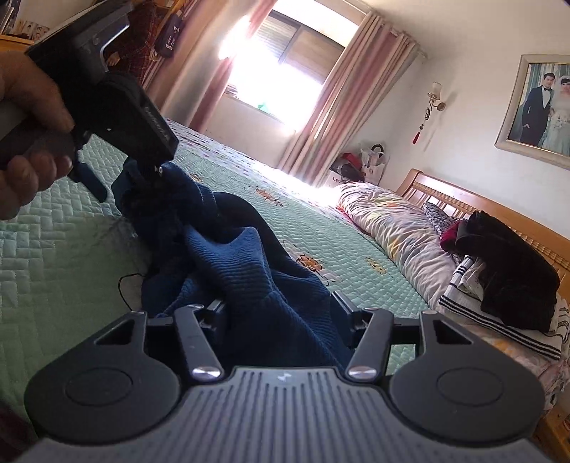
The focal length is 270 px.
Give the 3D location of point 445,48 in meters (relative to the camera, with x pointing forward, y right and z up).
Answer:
(1.852, 1.624, 1.877)

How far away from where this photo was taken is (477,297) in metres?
0.485

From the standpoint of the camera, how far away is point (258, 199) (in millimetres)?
736

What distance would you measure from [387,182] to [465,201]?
1072 mm

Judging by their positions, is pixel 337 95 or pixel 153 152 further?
pixel 337 95

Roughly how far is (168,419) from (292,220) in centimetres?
68.1

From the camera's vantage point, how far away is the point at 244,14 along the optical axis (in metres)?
1.849

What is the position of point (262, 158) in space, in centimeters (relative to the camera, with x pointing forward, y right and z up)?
(249.5, -23.1, 71.5)

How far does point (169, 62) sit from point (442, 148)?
7.988 feet

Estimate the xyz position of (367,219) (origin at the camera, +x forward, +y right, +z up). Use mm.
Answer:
(1117, 352, 57)

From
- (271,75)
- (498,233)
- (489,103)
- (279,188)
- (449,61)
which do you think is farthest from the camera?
(271,75)

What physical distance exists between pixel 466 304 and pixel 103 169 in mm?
804

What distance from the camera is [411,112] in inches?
86.80

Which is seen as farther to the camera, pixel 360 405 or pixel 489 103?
pixel 489 103

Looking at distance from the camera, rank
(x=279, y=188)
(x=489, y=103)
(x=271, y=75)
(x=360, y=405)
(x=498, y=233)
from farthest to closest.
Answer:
1. (x=271, y=75)
2. (x=489, y=103)
3. (x=279, y=188)
4. (x=498, y=233)
5. (x=360, y=405)

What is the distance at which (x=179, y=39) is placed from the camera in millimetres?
1804

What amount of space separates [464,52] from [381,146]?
1384 millimetres

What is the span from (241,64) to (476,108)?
2141 millimetres

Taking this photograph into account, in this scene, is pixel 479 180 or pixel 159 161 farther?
pixel 479 180

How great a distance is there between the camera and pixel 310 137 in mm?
2400

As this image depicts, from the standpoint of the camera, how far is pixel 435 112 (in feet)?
6.212

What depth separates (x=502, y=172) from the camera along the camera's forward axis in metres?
1.156

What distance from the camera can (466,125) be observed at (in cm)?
151.9
